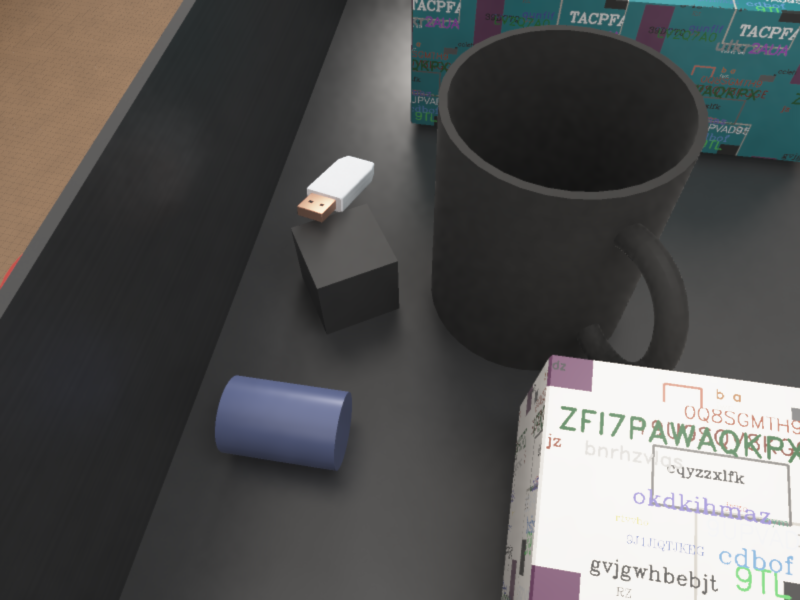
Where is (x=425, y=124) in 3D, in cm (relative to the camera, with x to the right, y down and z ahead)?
(1.4, -9.5, 35.2)

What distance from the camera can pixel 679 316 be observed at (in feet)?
0.63

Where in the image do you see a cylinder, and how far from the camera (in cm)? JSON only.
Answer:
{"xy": [284, 422], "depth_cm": 23.0}

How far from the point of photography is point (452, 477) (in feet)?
0.81

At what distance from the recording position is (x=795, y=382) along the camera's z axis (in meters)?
0.27

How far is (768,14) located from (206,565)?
1.039 feet

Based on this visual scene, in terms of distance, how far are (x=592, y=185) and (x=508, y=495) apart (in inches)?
5.38

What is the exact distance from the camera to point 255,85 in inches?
11.32

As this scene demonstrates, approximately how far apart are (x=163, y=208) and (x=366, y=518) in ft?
0.43

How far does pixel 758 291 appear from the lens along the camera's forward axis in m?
0.29

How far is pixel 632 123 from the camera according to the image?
24.7 centimetres

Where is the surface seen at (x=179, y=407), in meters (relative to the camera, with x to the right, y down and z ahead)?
(-0.086, 0.042, 0.252)

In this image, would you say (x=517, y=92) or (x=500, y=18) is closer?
(x=517, y=92)

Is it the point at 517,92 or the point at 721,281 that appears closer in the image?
the point at 517,92

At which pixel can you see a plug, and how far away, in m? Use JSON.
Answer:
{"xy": [336, 188], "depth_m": 0.278}

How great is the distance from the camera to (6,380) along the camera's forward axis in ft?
0.51

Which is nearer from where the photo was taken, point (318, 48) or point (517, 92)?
point (517, 92)

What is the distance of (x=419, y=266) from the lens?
0.30 m

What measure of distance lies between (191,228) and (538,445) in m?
0.15
